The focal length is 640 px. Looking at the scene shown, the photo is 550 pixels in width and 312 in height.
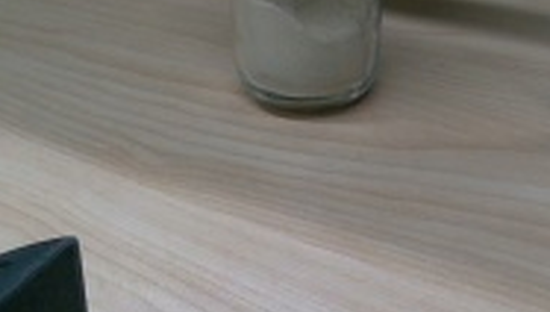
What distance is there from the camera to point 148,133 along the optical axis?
255 mm

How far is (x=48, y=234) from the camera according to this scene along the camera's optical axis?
20.6 centimetres

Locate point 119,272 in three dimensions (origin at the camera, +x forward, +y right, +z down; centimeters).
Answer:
(19.0, -4.5, 3.4)

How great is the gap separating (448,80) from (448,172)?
2.89 inches

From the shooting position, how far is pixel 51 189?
226 millimetres

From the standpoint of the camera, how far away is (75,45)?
32.7 cm

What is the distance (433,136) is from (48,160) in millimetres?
144

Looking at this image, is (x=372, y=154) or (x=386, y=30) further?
(x=386, y=30)

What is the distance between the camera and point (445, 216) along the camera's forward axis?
8.07 inches

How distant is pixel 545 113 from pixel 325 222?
117 millimetres

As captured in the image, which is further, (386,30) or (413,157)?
(386,30)

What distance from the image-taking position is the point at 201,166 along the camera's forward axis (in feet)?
0.772

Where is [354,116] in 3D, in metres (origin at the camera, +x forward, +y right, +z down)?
(0.261, 0.033, -0.016)

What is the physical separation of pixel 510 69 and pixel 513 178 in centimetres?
9.1

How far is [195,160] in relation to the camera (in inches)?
9.36

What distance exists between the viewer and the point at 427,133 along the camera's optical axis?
0.815 feet

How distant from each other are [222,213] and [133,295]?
43mm

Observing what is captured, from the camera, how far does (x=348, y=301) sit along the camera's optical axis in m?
0.175

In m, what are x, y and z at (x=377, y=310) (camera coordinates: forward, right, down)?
(0.172, 0.029, 0.043)

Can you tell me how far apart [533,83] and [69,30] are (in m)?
0.230
